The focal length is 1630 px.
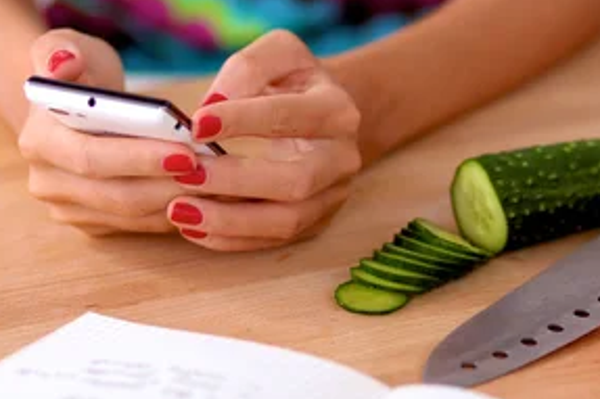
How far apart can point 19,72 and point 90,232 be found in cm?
20

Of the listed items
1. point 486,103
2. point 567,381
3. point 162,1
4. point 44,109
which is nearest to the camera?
point 567,381

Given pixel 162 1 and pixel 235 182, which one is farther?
pixel 162 1

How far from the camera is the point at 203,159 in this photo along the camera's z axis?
1011 mm

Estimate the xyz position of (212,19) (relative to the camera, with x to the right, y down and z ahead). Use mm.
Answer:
(-83, -170, 1548)

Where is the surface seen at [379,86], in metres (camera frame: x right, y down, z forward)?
(0.06, -0.08, 1.20)

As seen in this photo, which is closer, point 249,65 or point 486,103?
point 249,65

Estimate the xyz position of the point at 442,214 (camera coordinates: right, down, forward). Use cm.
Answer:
(10, 1, 111)

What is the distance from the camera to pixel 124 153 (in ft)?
3.33

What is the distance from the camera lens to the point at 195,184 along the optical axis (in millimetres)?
1009

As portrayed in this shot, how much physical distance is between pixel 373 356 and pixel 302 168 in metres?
0.16

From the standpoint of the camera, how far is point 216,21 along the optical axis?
5.08ft

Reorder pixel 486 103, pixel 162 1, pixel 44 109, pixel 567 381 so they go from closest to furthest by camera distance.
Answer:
pixel 567 381
pixel 44 109
pixel 486 103
pixel 162 1

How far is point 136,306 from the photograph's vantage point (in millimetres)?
992

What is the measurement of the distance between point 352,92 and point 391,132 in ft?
0.13

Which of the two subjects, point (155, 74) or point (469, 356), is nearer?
point (469, 356)

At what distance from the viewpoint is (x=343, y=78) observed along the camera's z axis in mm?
1184

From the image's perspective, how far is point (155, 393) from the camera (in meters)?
0.84

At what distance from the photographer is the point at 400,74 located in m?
1.22

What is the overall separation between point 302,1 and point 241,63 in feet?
1.77

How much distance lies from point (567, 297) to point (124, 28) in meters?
0.74

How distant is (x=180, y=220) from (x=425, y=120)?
0.27m

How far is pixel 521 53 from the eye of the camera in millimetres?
1291
